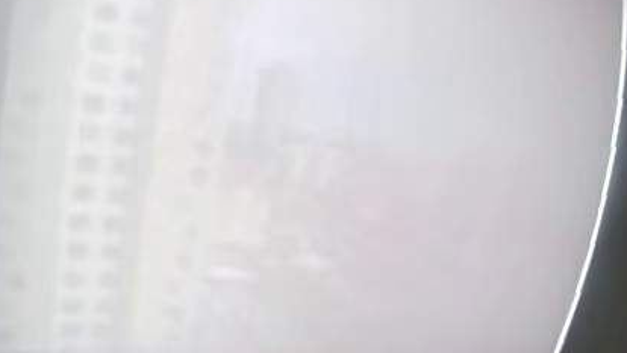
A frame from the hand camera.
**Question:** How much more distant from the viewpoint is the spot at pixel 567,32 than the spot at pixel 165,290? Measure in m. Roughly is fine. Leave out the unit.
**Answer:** 0.34

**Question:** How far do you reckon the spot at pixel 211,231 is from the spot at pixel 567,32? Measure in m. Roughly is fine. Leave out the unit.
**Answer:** 0.84

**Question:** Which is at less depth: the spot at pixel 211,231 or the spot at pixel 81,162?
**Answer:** spot at pixel 81,162

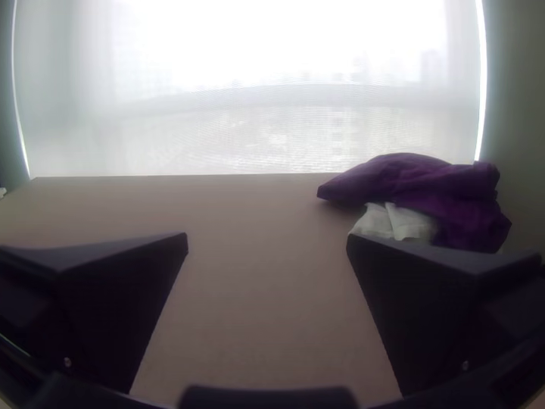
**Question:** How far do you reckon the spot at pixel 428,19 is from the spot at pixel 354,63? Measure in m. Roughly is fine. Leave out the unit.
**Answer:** 0.28

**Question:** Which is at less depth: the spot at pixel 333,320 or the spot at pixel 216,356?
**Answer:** spot at pixel 216,356

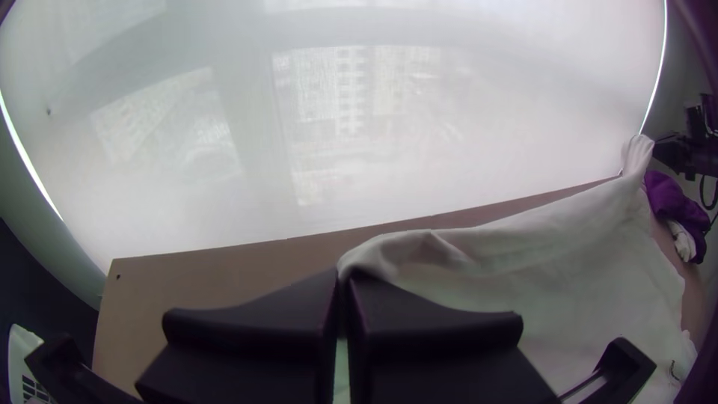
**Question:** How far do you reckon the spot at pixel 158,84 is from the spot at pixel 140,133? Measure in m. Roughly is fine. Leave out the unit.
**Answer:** 0.08

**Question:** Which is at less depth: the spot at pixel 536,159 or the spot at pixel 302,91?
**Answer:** spot at pixel 302,91

